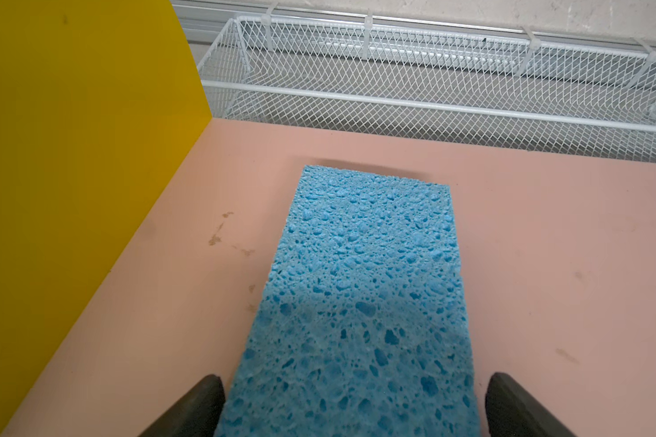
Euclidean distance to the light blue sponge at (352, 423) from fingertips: 0.4 inches.
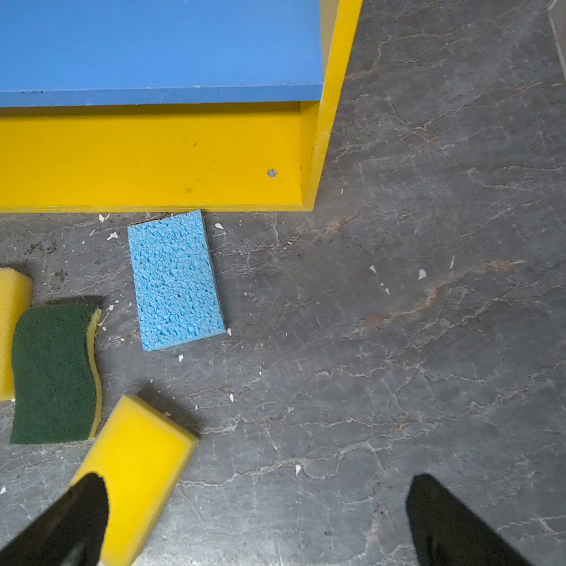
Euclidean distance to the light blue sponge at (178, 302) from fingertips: 9.3 inches.
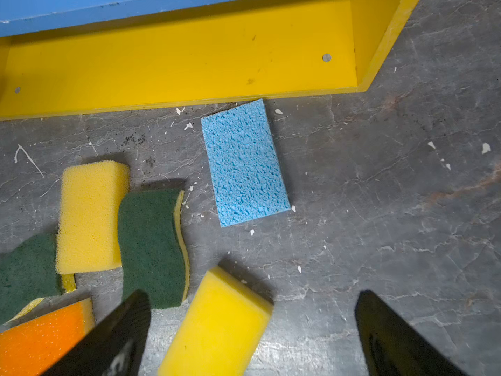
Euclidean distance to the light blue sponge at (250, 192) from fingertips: 6.2 inches.
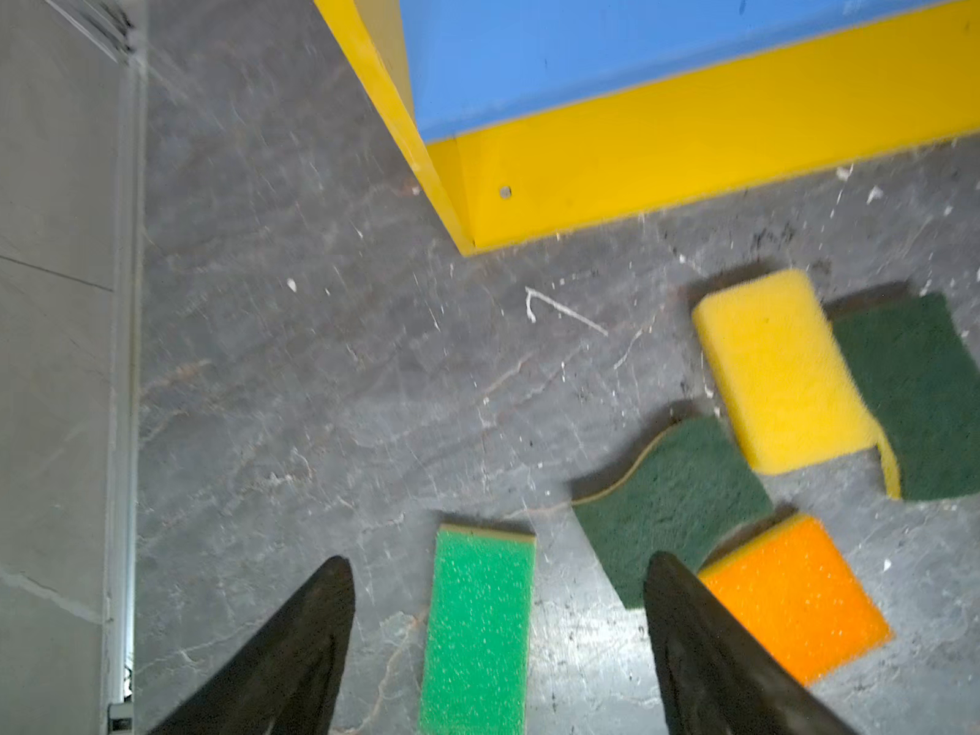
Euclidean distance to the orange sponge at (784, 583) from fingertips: 9.6 inches.
